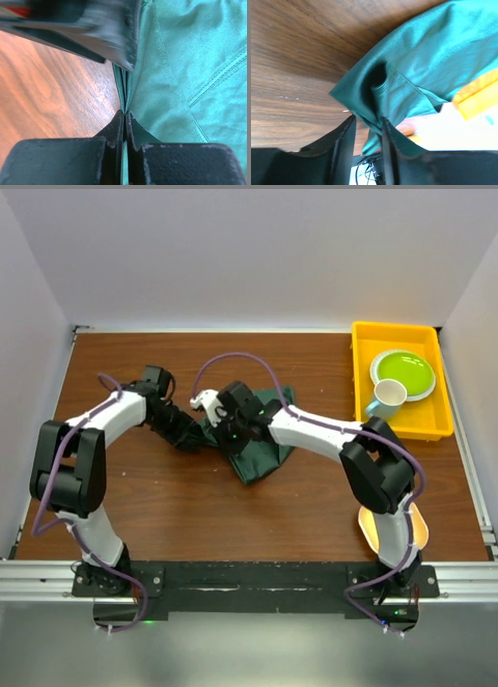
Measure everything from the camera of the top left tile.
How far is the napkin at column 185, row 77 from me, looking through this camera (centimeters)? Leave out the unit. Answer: 17.3
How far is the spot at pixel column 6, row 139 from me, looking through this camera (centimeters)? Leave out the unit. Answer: 21.0
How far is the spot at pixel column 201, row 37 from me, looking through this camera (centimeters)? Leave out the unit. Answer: 16.3
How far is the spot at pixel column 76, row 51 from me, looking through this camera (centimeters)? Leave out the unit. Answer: 10.3
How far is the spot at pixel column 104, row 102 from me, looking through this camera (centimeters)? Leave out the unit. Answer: 18.8
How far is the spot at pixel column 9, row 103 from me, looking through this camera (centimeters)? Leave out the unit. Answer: 19.7
